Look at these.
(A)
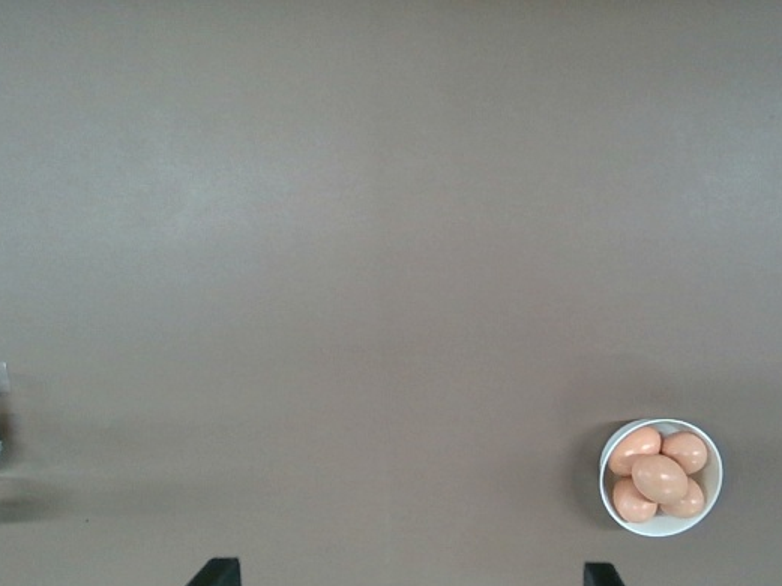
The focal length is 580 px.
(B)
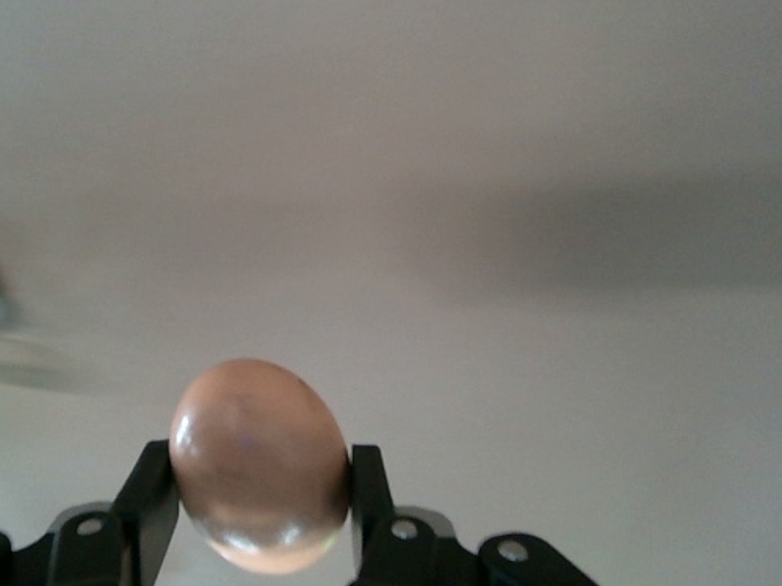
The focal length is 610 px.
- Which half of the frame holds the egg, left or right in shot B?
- Left.
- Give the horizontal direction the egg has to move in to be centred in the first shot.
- Left.
